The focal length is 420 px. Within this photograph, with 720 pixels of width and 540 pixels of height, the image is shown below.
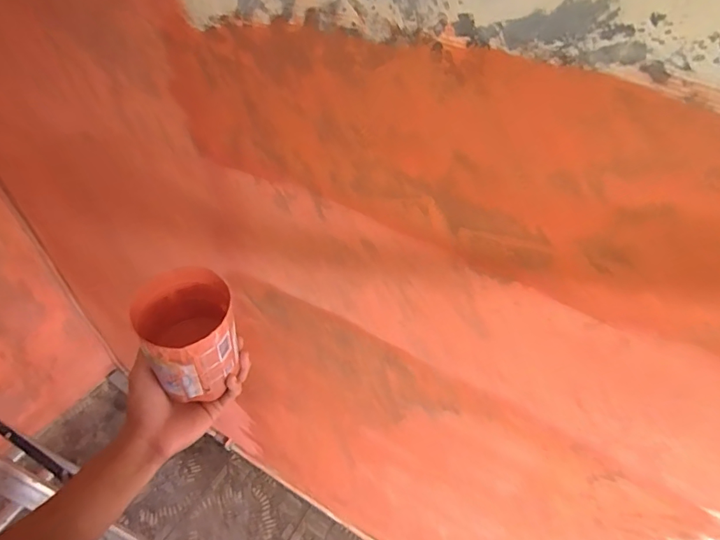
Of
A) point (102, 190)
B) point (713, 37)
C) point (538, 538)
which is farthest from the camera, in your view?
point (102, 190)

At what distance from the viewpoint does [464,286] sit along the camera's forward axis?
60.0cm

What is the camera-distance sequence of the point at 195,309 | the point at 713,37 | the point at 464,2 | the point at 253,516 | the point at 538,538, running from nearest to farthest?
the point at 713,37 < the point at 464,2 < the point at 195,309 < the point at 538,538 < the point at 253,516

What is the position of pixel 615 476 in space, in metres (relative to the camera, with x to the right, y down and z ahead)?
(0.402, 0.324, 0.667)

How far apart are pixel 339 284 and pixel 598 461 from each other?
50.1 cm

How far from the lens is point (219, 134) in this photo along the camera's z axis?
691 mm

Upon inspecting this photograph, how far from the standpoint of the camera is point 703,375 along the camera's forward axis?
0.49m

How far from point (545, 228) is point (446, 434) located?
540 millimetres

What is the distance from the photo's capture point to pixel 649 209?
411mm

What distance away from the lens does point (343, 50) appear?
1.562 ft

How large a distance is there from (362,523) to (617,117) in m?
1.50

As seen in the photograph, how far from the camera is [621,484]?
26.45 inches

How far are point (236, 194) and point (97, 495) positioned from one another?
1.673ft

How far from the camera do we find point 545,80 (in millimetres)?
393

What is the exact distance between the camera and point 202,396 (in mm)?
438

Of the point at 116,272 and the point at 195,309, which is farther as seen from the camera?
the point at 116,272

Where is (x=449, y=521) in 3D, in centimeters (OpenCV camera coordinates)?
(23.7, 66.8, 112.5)

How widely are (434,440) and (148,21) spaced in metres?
0.92

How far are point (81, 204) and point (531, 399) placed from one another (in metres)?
1.53

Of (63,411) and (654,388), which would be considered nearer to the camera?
(654,388)

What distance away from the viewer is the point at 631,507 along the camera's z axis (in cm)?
69.5

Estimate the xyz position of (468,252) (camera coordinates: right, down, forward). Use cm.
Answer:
(14.2, -2.3, 55.9)
